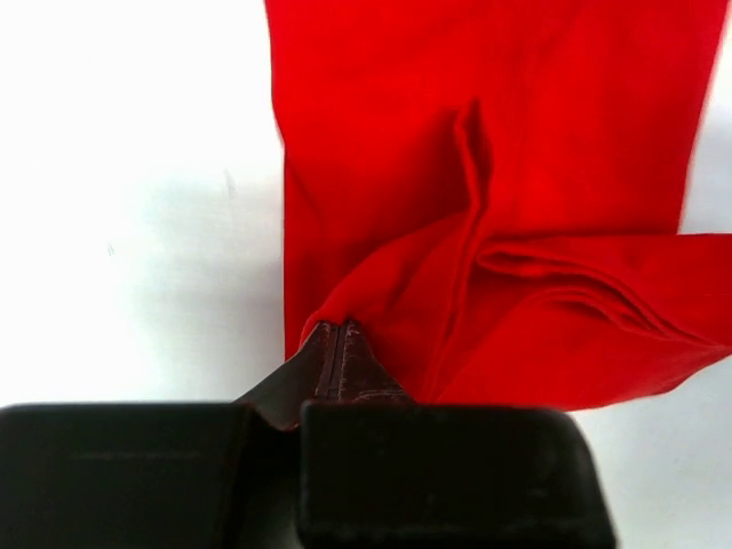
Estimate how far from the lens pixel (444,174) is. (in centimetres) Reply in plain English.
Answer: Along the camera's viewing axis, pixel (444,174) is 20.2 centimetres out.
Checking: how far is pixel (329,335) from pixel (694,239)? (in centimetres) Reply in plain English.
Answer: Between pixel (329,335) and pixel (694,239), the distance is 19.8 centimetres.
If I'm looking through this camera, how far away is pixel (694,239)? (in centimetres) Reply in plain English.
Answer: The z-distance from the camera to pixel (694,239) is 21.7 centimetres.
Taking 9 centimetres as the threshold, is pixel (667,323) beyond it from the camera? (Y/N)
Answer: Y
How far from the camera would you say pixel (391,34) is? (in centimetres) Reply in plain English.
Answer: Seen from the camera, pixel (391,34) lies at a depth of 18.5 centimetres.
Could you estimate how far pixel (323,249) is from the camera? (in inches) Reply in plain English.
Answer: Pixel (323,249) is at a depth of 8.2 inches.
